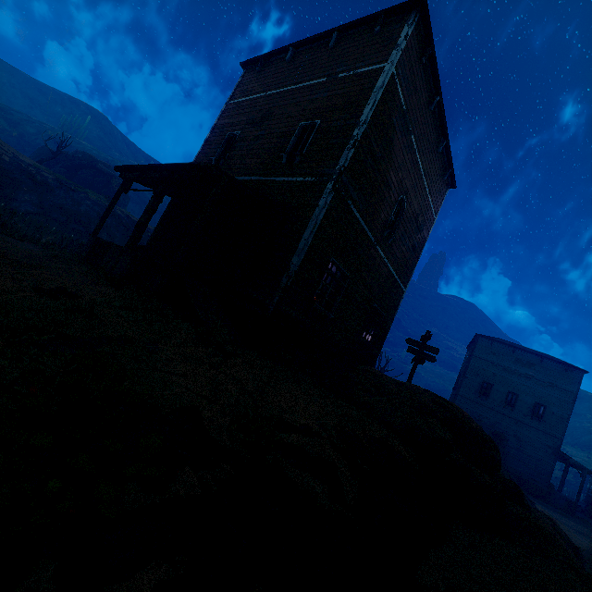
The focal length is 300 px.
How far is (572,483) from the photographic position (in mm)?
39219

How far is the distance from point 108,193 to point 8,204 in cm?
1594

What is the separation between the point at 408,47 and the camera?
8.97 m

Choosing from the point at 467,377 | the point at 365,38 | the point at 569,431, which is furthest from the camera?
the point at 569,431

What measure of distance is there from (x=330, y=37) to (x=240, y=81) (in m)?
4.79

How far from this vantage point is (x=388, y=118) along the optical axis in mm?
9227

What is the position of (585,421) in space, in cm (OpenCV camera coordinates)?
(5939, 2575, 6081)

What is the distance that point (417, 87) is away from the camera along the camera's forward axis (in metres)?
10.0

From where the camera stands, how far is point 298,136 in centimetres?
976

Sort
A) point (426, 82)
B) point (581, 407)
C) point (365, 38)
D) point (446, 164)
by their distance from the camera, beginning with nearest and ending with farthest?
1. point (365, 38)
2. point (426, 82)
3. point (446, 164)
4. point (581, 407)

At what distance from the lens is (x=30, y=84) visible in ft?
245

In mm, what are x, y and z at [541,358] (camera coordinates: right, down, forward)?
(21844, 5554, 26328)

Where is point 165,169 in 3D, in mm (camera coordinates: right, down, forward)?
(-3759, -3626, 8500)

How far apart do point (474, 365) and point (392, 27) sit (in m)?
28.0

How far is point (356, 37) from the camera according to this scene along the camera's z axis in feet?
32.8

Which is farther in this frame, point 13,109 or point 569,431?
point 569,431

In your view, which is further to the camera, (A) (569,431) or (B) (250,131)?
(A) (569,431)

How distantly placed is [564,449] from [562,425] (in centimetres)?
3973

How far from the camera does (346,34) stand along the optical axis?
1034 cm

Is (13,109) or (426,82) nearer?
(426,82)

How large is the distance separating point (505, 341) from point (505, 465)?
1081 cm

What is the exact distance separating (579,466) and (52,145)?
80458 millimetres

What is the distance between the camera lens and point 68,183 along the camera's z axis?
86.7 ft
